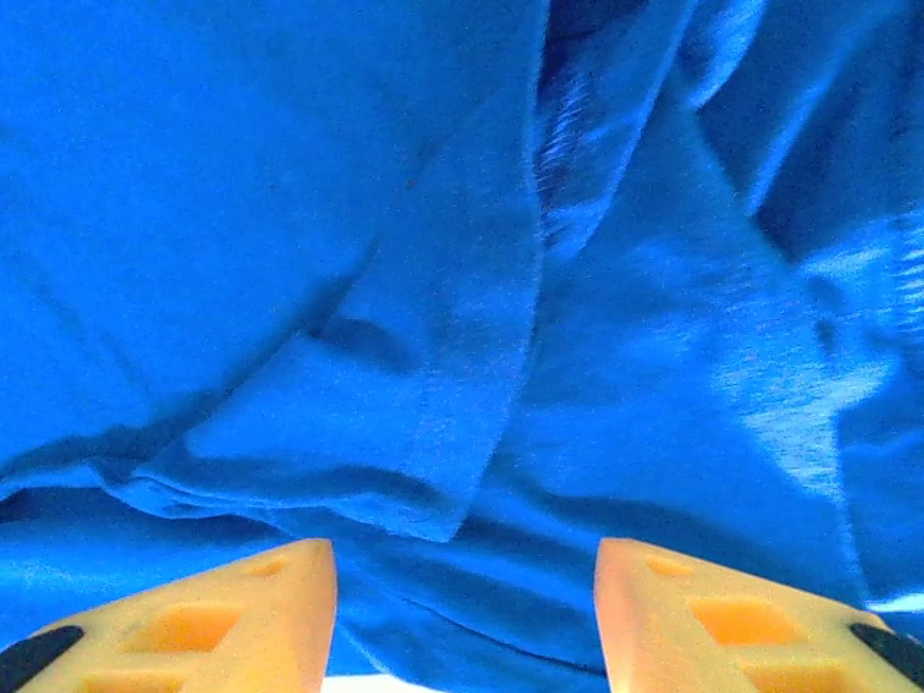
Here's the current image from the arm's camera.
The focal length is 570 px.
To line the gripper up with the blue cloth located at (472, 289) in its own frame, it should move 0.1 in to the right and 1.0 in up.
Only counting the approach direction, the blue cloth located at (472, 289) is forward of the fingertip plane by 2.6 in.
